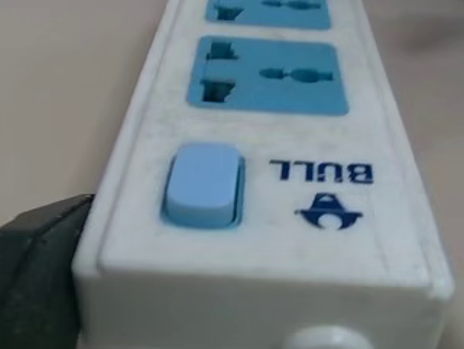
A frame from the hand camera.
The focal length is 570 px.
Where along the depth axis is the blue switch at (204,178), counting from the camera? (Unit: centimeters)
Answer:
9.7
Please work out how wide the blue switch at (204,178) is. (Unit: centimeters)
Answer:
1.2
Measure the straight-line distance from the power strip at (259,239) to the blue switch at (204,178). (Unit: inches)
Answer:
0.6
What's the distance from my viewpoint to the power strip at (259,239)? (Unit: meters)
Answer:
0.091
